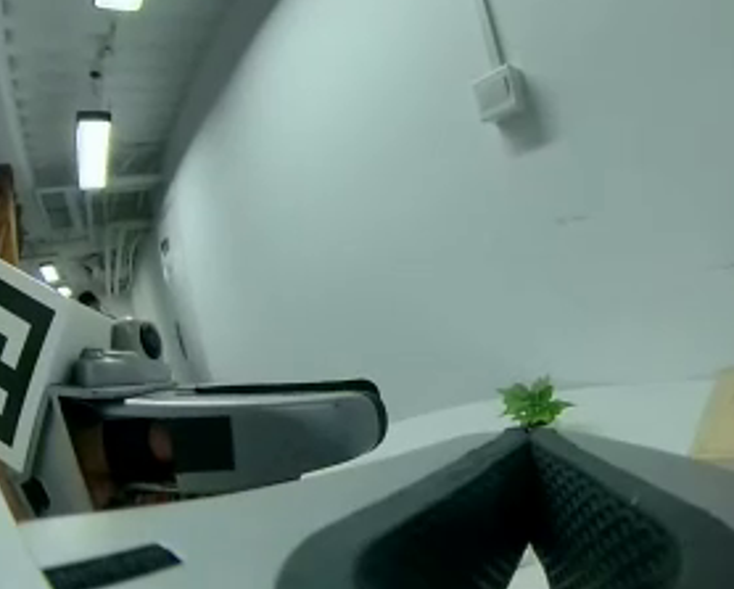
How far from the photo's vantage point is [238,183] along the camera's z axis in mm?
2052

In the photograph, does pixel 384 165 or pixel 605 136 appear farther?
pixel 384 165

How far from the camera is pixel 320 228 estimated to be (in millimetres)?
1419

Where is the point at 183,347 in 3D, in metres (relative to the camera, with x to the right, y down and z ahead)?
(-1.938, 0.562, 4.448)

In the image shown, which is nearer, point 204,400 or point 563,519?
point 563,519

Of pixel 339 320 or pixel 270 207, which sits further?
pixel 270 207

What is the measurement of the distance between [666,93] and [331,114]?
3.321 ft

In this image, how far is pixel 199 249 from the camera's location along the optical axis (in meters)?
2.981

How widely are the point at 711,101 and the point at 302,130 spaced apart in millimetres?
1296

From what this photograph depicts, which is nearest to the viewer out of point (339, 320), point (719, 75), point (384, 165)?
point (719, 75)

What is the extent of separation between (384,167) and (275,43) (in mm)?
926

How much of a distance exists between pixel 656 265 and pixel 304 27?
4.605 ft

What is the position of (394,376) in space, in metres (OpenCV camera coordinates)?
(0.076, 0.244, 1.226)

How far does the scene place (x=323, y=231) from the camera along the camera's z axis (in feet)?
4.613

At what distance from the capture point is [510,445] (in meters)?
0.099

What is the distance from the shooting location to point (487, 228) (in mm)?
811

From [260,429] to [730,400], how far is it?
500 mm

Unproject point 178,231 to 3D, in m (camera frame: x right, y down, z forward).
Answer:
(-1.637, -0.499, 3.575)

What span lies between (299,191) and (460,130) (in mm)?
822

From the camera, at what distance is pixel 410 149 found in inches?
37.91

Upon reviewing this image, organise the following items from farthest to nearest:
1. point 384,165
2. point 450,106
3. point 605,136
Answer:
1. point 384,165
2. point 450,106
3. point 605,136

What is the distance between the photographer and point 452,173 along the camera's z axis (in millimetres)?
860

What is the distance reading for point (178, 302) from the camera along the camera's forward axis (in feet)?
13.669
